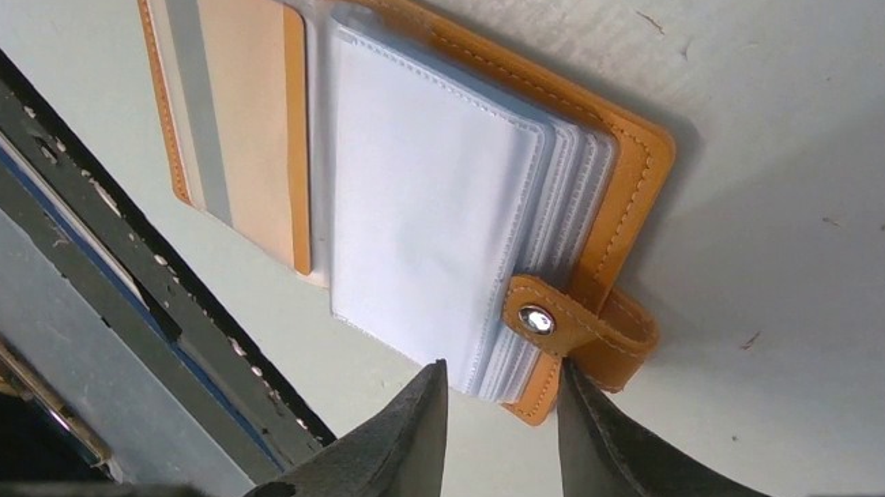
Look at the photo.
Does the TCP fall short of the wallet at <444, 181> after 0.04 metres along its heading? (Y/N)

N

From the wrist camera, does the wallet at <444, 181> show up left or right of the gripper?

left

